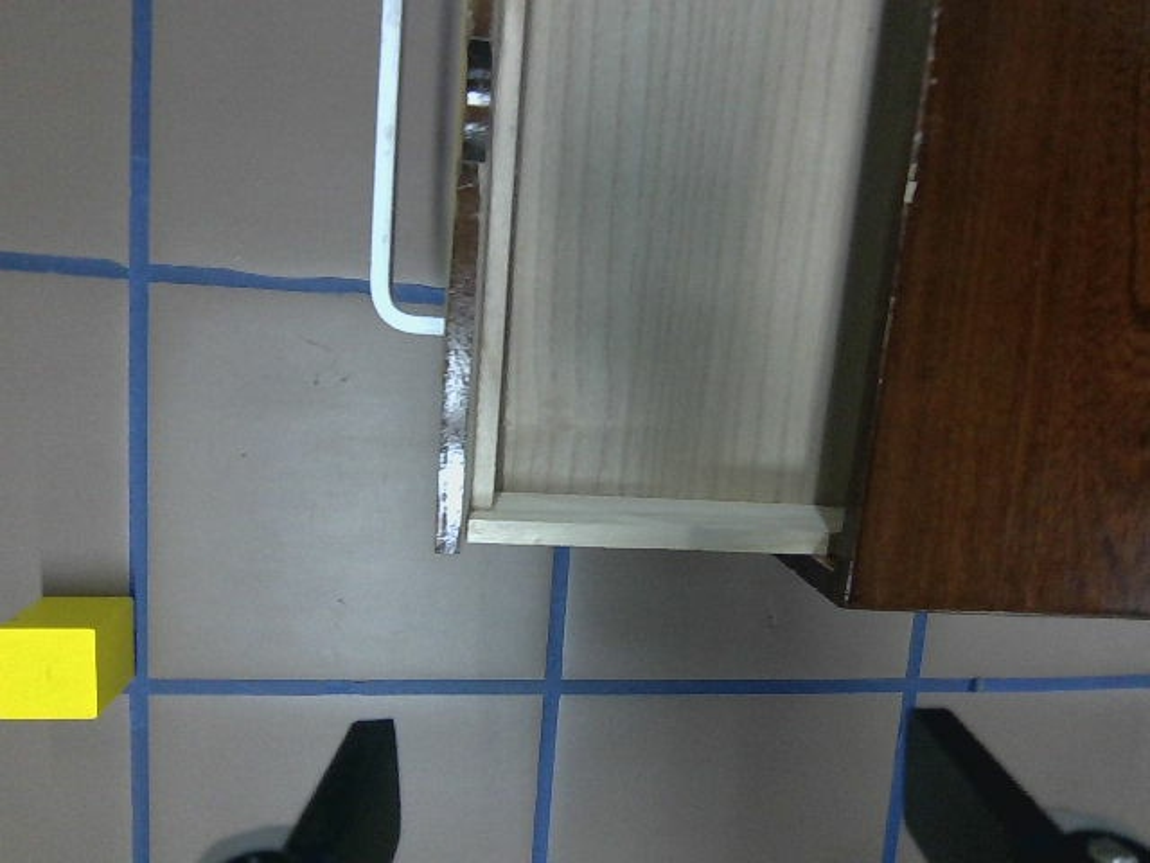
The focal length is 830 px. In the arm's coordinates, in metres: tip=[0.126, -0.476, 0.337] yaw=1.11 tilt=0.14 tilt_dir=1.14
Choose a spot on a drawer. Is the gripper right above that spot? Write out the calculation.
Drawer: at (665, 270)
Where the gripper would land: (552, 535)
Gap right in the image ≈ 0.058 m
Gap up in the image ≈ 0.106 m
Image right, in the arm's axes = (cos(yaw), sin(yaw)) = (cos(1.11), sin(1.11)) = (0.445, 0.896)
Image up, in the arm's axes = (-sin(yaw), cos(yaw)) = (-0.896, 0.445)
Move = gap right * image right + gap up * image up = 0.058 * (0.445, 0.896) + 0.106 * (-0.896, 0.445) = (-0.069, 0.099) m
New position = tip + move = (0.126, -0.476) + (-0.069, 0.099) = (0.057, -0.377) m
Length of the move = sqrt((-0.069)^2 + 0.099^2) = 0.121 m
Lined up (within 0.02 m)? 0.121 >= 0.02, so no
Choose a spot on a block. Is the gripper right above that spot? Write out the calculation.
Block: at (63, 657)
Where the gripper would land: (552, 535)
Gap right in the image ≈ -0.243 m
Gap up in the image ≈ -0.079 m
Image right, in the arm's axes = (cos(yaw), sin(yaw)) = (cos(1.11), sin(1.11)) = (0.445, 0.896)
Image up, in the arm's axes = (-sin(yaw), cos(yaw)) = (-0.896, 0.445)
Move = gap right * image right + gap up * image up = -0.243 * (0.445, 0.896) + (-0.079) * (-0.896, 0.445) = (-0.037, -0.253) m
New position = tip + move = (0.126, -0.476) + (-0.037, -0.253) = (0.089, -0.729) m
Length of the move = sqrt((-0.037)^2 + (-0.253)^2) = 0.256 m
Lined up (within 0.02 m)? 0.256 >= 0.02, so no
